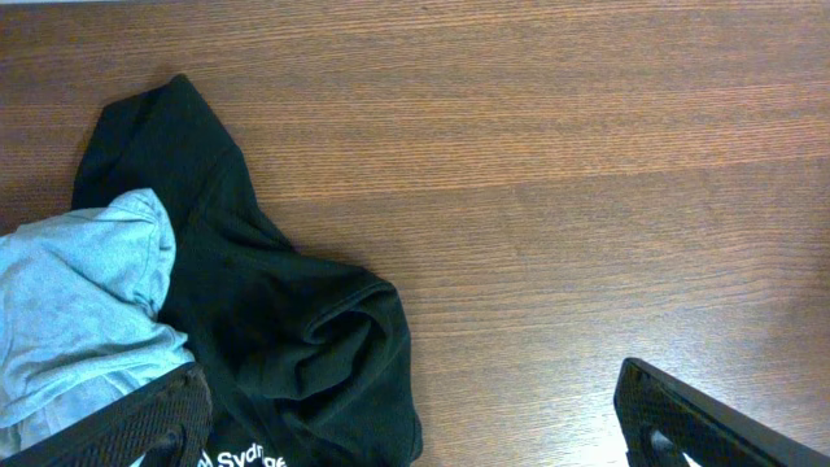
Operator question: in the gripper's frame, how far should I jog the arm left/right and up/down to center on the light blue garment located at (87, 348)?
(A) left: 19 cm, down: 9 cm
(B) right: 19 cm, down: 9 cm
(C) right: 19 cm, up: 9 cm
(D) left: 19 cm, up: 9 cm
(A)
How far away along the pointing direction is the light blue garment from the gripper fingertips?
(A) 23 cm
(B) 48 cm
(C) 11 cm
(C)
